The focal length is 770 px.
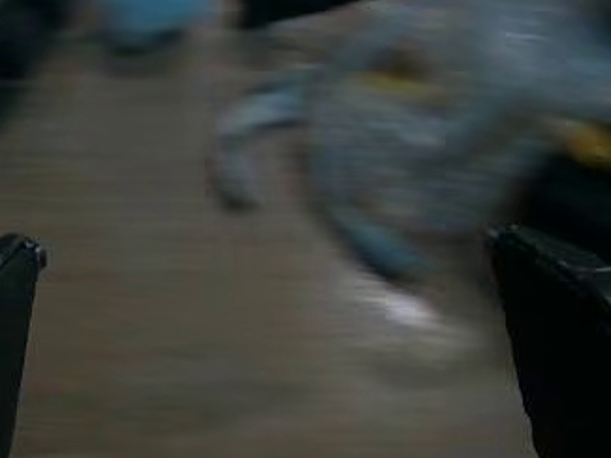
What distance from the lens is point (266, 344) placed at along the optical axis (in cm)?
21.5

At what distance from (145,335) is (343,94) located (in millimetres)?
121

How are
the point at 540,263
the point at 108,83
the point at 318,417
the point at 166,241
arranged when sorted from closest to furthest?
1. the point at 540,263
2. the point at 318,417
3. the point at 166,241
4. the point at 108,83

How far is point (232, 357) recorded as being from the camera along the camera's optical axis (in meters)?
0.210

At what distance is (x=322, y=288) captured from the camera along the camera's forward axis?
0.234m

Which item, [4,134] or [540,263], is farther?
[4,134]

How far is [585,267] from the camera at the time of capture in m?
0.094

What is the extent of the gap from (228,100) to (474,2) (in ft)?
0.331

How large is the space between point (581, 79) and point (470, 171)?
1.75 inches

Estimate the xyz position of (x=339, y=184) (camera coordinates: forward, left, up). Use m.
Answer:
(0.267, -0.011, 0.016)

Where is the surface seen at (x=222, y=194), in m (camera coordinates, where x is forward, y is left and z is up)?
(0.262, 0.029, 0.012)

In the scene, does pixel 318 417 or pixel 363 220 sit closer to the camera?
pixel 318 417

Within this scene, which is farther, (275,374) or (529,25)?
(529,25)

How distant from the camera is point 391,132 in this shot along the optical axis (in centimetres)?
26.6

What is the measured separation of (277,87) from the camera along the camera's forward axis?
317 mm

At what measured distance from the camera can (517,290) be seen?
0.104m

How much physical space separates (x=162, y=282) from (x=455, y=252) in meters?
0.092

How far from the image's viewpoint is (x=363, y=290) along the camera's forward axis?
23.5 centimetres

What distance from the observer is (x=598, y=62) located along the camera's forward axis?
257 mm

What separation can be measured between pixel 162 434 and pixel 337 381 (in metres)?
0.048

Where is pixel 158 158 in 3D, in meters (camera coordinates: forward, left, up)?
(0.274, 0.053, 0.026)

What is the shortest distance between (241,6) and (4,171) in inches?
6.00

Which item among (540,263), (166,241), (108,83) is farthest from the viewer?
(108,83)
